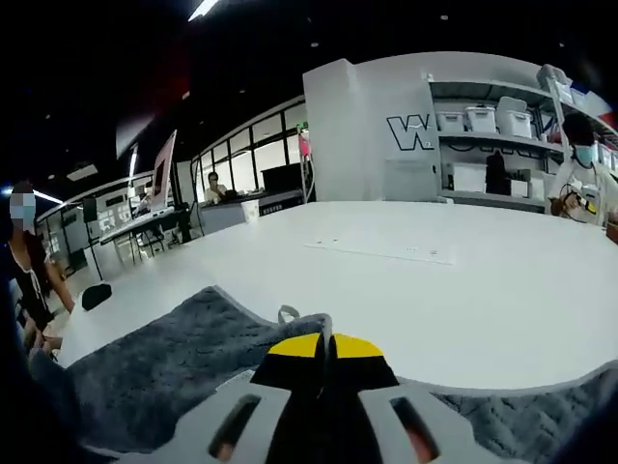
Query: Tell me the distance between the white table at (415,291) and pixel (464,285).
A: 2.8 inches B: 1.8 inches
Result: A
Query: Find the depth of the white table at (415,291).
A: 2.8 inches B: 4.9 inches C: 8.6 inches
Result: C
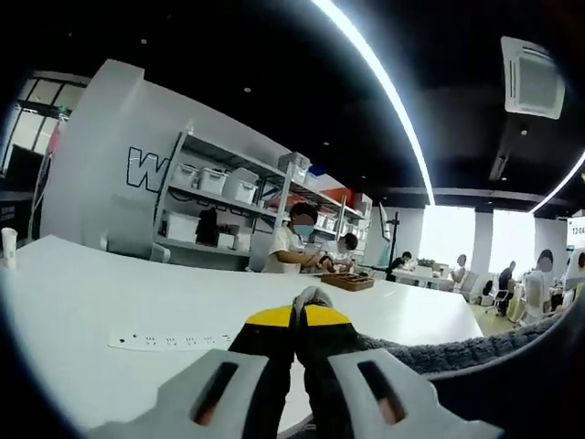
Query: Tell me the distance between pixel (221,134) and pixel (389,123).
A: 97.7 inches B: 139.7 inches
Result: A
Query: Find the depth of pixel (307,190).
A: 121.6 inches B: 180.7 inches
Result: A
